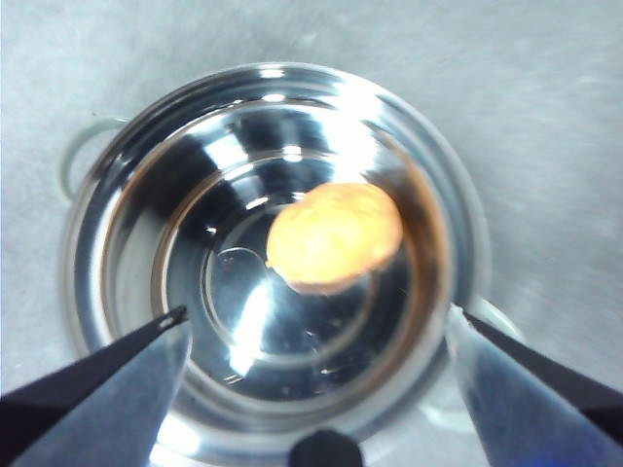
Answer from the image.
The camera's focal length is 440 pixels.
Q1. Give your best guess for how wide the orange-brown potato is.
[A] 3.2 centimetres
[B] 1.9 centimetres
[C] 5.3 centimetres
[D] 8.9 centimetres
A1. D

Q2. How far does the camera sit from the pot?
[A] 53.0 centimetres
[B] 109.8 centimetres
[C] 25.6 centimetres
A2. C

